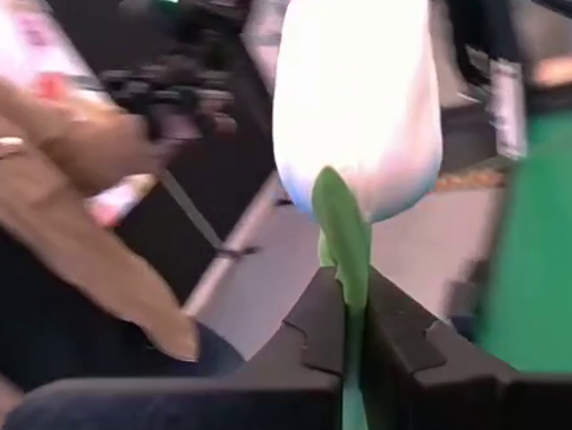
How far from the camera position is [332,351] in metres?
0.06

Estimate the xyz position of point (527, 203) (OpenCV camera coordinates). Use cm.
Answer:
(32.8, -1.6, 57.2)

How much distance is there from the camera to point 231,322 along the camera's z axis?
81.20 inches

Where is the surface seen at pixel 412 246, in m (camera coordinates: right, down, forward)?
(0.543, 0.135, 1.826)

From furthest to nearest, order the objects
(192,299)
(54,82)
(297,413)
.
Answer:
(192,299)
(54,82)
(297,413)

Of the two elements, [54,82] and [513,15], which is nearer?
[513,15]

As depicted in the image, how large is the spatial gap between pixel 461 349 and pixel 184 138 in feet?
2.04

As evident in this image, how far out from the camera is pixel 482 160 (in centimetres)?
69.8

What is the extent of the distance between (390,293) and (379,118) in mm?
35

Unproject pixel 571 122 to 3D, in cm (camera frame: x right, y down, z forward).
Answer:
(44.4, -14.4, 65.3)

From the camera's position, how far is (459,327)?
1.467ft

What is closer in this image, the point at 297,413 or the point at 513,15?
the point at 297,413

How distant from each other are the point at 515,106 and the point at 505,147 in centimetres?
6.6

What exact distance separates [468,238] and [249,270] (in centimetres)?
114.0

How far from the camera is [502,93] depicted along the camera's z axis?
681 millimetres

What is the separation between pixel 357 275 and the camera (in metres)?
0.09

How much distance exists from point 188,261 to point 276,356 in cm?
227.1

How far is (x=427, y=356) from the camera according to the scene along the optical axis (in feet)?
0.20

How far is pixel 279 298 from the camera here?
2023 mm

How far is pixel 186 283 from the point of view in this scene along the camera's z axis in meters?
2.25

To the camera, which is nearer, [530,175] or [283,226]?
[530,175]

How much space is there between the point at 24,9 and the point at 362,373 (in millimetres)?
1983

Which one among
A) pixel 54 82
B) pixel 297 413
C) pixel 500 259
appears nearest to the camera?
pixel 297 413
